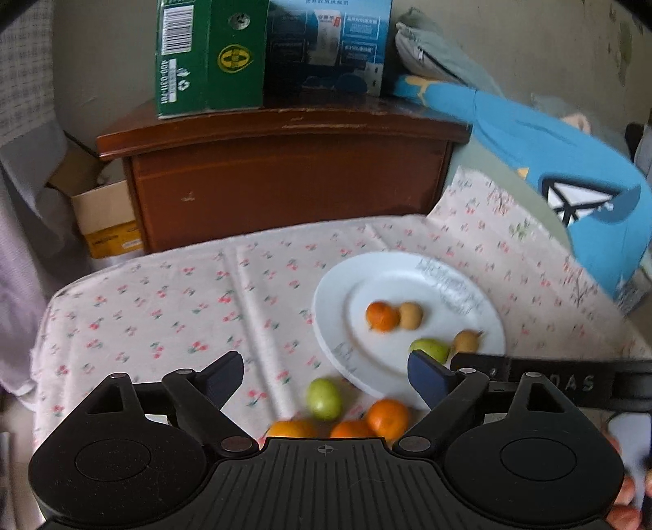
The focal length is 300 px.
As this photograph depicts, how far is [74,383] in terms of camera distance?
200mm

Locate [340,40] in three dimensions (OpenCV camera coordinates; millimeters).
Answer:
(24, -442, 426)

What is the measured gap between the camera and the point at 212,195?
335mm

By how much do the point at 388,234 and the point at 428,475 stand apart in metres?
0.395

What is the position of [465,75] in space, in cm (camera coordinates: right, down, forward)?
(23.9, -35.6, 39.5)

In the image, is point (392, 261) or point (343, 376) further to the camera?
point (392, 261)

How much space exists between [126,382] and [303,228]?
346mm

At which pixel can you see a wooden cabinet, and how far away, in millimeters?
(285, 179), 358 millimeters

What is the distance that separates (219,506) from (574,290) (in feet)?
1.304

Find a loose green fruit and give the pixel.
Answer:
(323, 399)

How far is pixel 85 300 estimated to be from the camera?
0.907 ft

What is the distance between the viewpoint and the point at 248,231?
1.275ft

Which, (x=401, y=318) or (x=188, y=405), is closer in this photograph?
(x=188, y=405)

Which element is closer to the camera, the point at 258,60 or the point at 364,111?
the point at 258,60

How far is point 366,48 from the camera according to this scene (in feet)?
1.422

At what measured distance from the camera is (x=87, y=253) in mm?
426

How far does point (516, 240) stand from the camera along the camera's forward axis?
34.9 centimetres

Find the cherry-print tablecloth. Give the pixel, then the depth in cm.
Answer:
(162, 301), 29.5 cm

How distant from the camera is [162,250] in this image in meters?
0.353

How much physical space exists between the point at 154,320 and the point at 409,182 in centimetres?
38.9
